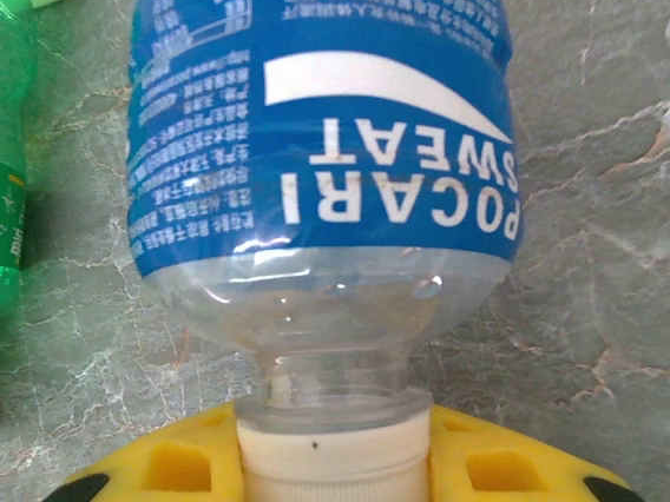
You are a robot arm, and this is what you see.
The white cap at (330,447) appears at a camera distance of 61 millimetres.
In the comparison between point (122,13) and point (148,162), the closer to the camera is point (148,162).
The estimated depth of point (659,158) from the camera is 99 millimetres.
